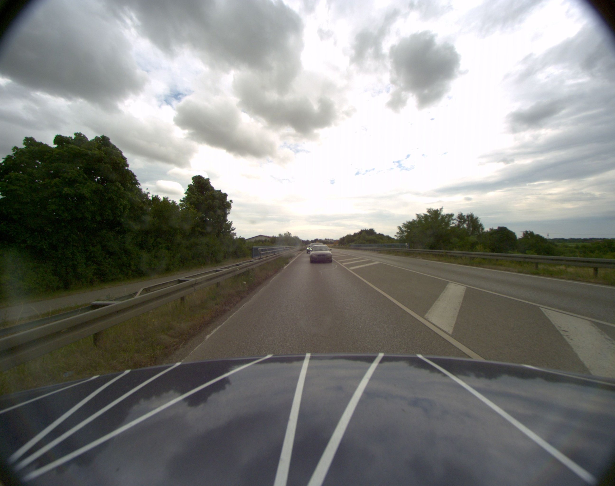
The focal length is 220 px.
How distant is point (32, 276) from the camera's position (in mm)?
8387

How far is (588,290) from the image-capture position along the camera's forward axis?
651cm

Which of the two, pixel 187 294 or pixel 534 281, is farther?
pixel 534 281

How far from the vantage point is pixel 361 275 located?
34.8 feet

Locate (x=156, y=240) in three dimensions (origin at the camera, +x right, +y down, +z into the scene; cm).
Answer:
(-965, -32, 1364)

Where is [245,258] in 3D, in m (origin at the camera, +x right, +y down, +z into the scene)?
(-6.09, 1.27, 20.97)

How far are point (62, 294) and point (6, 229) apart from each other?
10.1 feet

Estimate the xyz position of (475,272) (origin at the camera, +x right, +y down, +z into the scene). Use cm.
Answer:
(814, 133, 1054)

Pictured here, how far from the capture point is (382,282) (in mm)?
8701

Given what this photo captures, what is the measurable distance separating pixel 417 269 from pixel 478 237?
1048 centimetres

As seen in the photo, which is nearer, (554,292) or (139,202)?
(554,292)

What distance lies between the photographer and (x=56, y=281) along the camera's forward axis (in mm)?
8987

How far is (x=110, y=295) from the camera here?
27.8 feet

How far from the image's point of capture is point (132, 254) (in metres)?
11.3

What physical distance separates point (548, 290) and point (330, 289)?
6.67 metres

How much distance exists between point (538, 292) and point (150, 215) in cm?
1813

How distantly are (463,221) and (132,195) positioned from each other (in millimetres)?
29485

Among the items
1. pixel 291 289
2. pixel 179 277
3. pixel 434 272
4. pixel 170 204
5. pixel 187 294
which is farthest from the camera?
pixel 170 204

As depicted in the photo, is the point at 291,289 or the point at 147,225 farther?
the point at 147,225

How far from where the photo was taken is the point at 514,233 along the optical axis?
64.2 meters

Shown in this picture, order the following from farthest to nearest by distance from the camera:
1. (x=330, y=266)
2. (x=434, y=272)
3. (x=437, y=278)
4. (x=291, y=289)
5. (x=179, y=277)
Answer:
1. (x=330, y=266)
2. (x=179, y=277)
3. (x=434, y=272)
4. (x=437, y=278)
5. (x=291, y=289)

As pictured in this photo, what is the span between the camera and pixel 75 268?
9.77 meters

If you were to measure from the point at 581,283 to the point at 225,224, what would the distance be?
22.5 m
